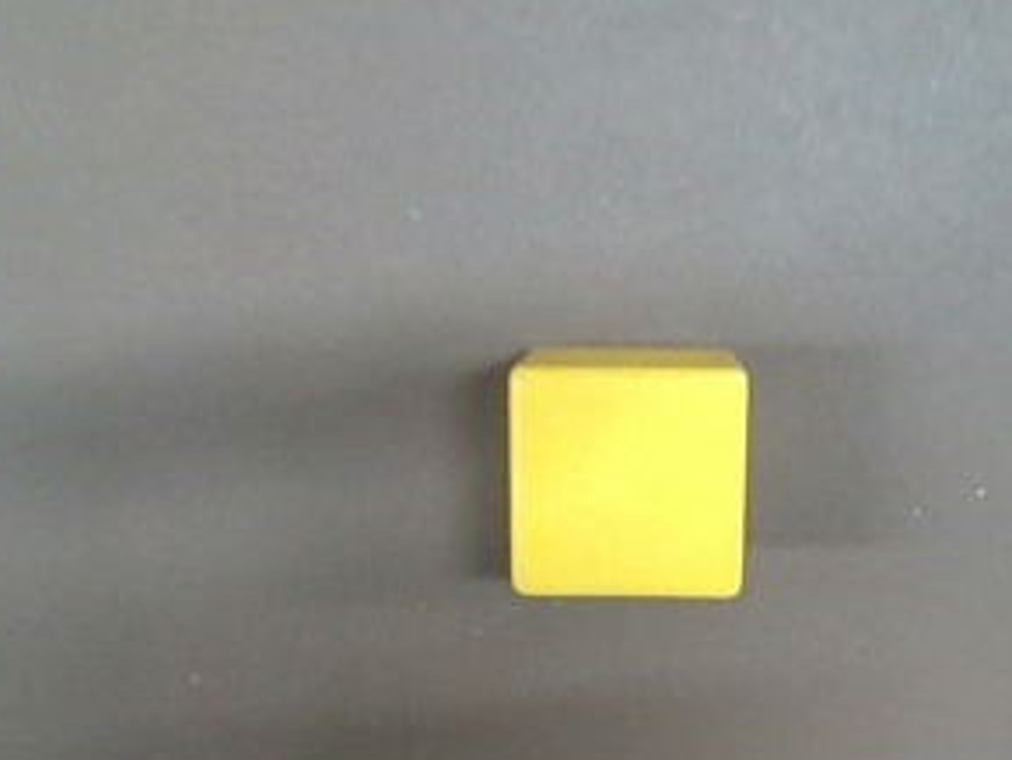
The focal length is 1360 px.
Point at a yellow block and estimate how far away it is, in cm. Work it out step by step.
Pixel: (628, 436)
Edge pixels: (513, 472), (744, 472)
Apparent span = 744 - 513 = 231 px
Real span ≈ 5.2 cm
Depth = focal length * real span / apparent span = 1360 * 5.2 / 231 = 30.6 cm
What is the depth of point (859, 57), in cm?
31.7
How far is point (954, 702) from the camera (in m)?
0.35
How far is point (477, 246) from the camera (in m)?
0.33
